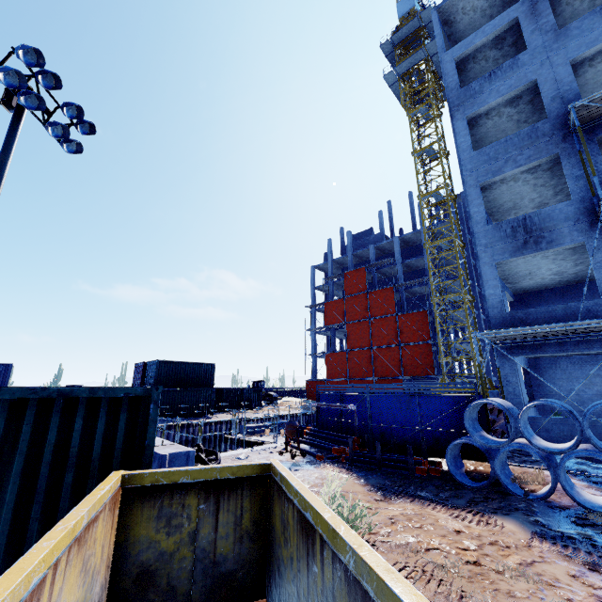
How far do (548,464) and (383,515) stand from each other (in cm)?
417

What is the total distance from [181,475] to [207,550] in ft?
2.94

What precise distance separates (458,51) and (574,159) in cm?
932

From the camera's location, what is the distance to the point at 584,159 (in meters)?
11.6

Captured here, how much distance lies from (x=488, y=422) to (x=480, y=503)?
9.13 ft

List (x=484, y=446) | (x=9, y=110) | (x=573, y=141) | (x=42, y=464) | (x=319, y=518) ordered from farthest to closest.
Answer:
(x=573, y=141)
(x=9, y=110)
(x=484, y=446)
(x=42, y=464)
(x=319, y=518)

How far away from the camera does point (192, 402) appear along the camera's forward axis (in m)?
28.2

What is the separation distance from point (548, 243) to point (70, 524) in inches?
609

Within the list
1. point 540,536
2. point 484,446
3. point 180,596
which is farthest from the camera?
point 484,446

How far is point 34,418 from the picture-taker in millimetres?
3713

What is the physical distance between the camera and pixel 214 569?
3.40 metres

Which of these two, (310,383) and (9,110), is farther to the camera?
(310,383)

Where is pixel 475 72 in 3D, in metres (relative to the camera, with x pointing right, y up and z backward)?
(10.20, 13.33, -17.59)

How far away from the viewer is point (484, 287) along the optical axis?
1308cm

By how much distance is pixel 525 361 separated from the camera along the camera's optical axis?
1711cm

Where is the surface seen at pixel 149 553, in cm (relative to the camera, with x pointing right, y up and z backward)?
(-165, -274, -326)

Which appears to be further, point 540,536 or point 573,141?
point 573,141

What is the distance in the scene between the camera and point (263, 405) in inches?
1569

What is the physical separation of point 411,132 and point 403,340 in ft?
76.6

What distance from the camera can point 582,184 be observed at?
11.5 metres

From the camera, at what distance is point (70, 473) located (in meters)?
3.80

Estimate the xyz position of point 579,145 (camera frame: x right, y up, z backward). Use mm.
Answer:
(10967, 6121, -11836)
